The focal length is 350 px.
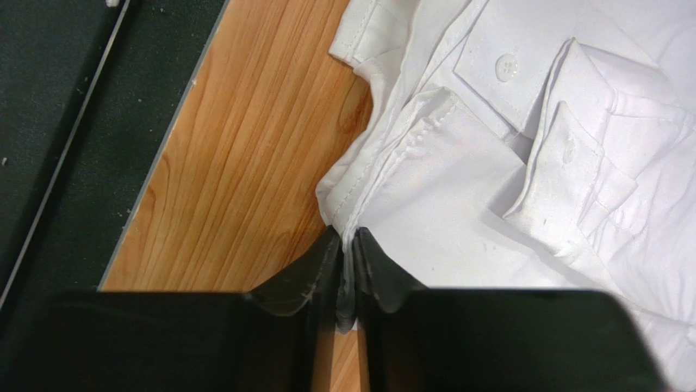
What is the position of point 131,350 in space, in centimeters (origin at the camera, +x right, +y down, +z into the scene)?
(-1.9, 1.4, 3.1)

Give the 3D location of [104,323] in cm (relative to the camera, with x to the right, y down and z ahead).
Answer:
(-2.2, 1.2, 3.3)

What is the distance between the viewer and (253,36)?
11.5cm

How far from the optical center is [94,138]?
0.342ft

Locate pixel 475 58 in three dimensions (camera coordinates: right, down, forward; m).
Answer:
(0.055, -0.057, 0.146)

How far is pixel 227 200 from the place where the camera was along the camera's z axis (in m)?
0.13

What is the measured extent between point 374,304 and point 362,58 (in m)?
0.10

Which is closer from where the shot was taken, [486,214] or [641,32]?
[486,214]

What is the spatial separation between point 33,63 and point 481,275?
200 mm

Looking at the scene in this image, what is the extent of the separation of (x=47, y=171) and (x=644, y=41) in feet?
0.93

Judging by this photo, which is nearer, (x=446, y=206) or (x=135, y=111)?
(x=135, y=111)

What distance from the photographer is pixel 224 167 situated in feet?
0.40

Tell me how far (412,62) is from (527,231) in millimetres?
101

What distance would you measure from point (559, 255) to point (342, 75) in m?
0.15

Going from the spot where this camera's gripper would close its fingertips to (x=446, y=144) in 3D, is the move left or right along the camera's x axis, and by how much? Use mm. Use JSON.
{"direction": "right", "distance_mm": 42}

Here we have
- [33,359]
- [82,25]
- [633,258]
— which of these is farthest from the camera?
[633,258]

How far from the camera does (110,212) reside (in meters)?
0.11

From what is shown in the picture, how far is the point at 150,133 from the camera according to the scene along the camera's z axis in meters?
0.11

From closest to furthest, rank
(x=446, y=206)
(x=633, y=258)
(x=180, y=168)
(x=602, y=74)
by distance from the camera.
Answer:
(x=180, y=168) → (x=446, y=206) → (x=602, y=74) → (x=633, y=258)

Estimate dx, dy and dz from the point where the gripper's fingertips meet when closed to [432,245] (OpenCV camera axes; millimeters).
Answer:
(44, 7, 20)

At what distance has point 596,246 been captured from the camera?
22.0 centimetres

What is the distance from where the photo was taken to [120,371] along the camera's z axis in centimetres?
3.0

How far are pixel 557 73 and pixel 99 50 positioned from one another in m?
0.19

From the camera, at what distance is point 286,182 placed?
135 millimetres

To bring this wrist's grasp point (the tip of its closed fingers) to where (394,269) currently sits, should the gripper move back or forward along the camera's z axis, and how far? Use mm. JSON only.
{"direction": "back", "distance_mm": 53}

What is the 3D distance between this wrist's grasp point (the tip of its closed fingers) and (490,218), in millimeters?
78

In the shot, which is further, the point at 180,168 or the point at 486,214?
the point at 486,214
